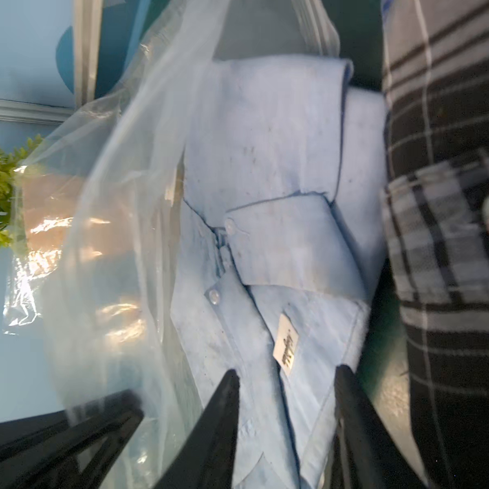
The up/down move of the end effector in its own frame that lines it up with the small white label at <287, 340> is 0.028 metres down.
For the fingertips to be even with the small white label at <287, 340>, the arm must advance 0.050 metres.
